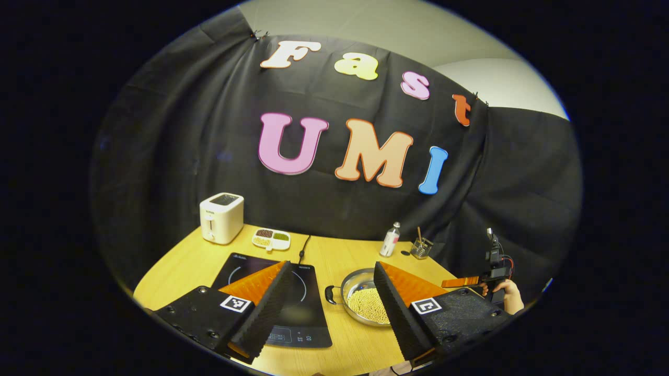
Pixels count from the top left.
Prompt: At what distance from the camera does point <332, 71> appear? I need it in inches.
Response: Estimated at 23.8 inches.

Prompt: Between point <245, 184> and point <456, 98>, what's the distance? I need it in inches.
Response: 52.7 inches or so.

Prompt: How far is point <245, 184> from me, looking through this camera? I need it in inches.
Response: 27.2 inches.

